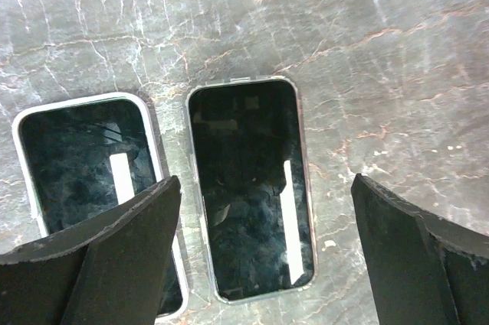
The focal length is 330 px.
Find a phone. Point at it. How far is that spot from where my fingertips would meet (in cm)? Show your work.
Where the fingertips would meet: pixel (267, 183), depth ≈ 14.9 cm
Phone: pixel (83, 138), depth ≈ 20.1 cm
Forward = object depth − fingertip depth = 20.1 − 14.9 = 5.2 cm
Right of the fingertips ≈ -11.3 cm
Down from the fingertips ≈ -2.1 cm
Total distance = √(forward² + right² + down²) = √(5.2² + (-11.3)² + (-2.1)²) = 12.6 cm
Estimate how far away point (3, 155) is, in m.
0.200
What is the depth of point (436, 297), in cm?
7.5
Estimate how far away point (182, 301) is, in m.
0.225
